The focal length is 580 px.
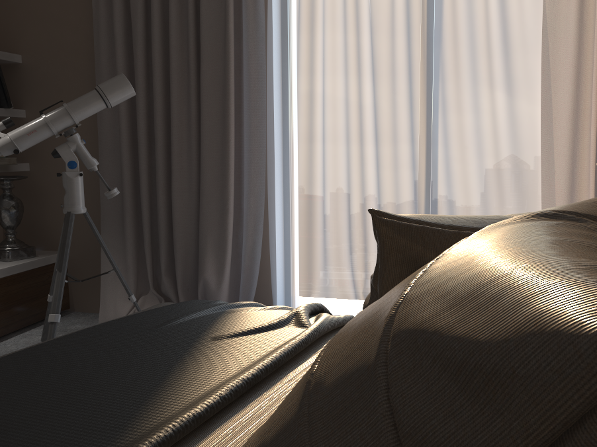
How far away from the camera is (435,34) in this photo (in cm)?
298

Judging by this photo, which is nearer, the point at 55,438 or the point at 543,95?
the point at 55,438

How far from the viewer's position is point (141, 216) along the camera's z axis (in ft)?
11.3

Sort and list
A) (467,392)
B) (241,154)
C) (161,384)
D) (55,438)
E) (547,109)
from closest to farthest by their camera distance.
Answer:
1. (467,392)
2. (55,438)
3. (161,384)
4. (547,109)
5. (241,154)

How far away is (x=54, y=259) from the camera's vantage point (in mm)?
3758

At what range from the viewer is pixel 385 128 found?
9.96ft

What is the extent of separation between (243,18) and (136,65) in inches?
26.3

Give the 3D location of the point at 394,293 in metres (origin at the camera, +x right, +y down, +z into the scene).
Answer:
(0.09, 0.06, 0.53)

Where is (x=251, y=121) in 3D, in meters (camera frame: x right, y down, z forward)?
(-0.25, -0.56, 3.21)

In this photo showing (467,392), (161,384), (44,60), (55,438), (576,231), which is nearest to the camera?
(467,392)

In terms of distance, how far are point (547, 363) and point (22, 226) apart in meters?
4.09

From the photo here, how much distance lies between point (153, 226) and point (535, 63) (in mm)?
2296

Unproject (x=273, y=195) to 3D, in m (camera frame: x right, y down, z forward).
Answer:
(-0.14, -0.16, 3.34)

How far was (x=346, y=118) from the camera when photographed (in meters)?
3.13

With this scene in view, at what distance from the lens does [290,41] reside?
3.20m

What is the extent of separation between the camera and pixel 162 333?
143 cm

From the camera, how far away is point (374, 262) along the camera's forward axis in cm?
326

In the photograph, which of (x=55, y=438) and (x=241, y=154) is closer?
(x=55, y=438)

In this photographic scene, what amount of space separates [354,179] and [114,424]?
7.57 ft

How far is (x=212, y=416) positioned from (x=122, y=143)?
2.68 meters

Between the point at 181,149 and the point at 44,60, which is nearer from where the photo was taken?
the point at 181,149

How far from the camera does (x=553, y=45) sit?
2746 millimetres

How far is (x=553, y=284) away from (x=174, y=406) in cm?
83
